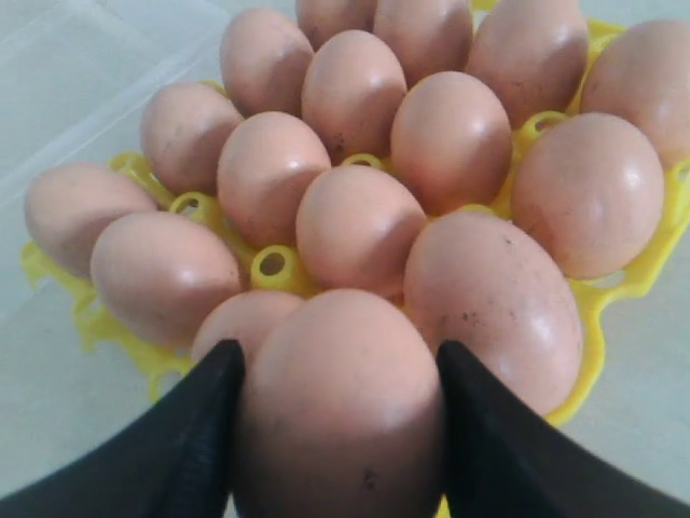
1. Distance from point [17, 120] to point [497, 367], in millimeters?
Just about 341 mm.
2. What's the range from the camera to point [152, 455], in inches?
The camera is 2.9 in from point [152, 455].
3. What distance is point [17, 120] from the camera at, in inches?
Looks like 13.7 in.
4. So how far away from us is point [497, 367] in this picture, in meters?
The camera is 0.146 m from point [497, 367].
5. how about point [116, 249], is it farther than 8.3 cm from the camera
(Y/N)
Y
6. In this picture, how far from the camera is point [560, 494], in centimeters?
Approximately 6.5 cm.
